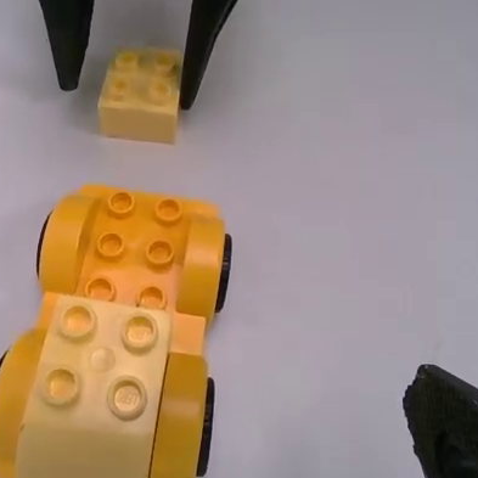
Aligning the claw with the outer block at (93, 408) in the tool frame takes 20 millimeters left and 18 millimeters down.
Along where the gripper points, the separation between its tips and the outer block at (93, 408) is 12 millimeters.
